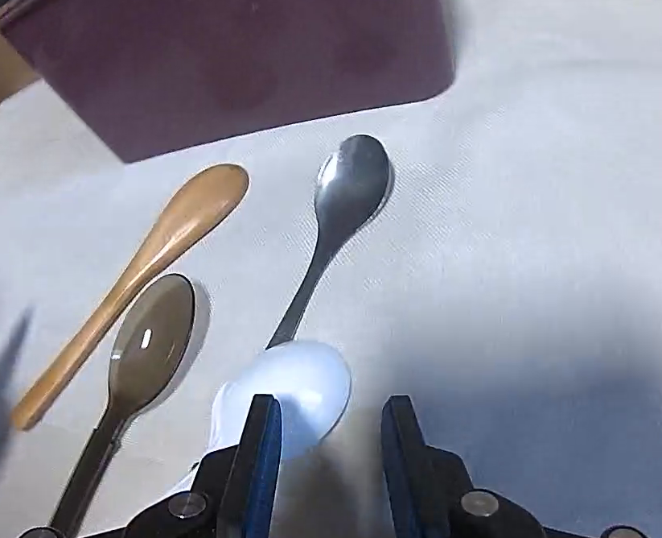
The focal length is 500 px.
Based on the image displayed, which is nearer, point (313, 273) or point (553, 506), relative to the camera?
point (553, 506)

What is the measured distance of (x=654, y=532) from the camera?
0.089m

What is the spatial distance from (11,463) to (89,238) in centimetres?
11.2

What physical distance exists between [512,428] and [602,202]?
7.7cm

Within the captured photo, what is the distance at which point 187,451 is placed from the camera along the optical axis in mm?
145

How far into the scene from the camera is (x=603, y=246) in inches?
5.20

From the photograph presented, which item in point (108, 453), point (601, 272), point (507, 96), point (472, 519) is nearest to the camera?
point (472, 519)

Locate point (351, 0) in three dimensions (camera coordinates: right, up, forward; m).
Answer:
(0.007, 0.093, 0.153)

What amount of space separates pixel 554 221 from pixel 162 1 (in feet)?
0.509

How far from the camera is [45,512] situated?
14.9 centimetres

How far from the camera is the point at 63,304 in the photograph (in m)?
0.203

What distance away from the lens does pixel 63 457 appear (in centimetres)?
15.9

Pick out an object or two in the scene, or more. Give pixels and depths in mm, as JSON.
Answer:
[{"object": "smoky translucent spoon", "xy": [145, 357], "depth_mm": 161}, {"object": "small steel spoon", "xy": [344, 213], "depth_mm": 166}, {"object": "wooden spoon", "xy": [145, 276], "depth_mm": 187}, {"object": "white spoon", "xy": [302, 382], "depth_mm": 133}, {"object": "maroon utensil holder", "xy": [242, 3], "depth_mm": 156}]

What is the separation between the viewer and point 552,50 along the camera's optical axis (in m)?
0.182

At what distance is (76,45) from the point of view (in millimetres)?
172

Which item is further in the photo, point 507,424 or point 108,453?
point 108,453

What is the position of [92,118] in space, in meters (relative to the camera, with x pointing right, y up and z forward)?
(-0.115, 0.073, 0.212)

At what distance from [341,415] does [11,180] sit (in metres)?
0.295
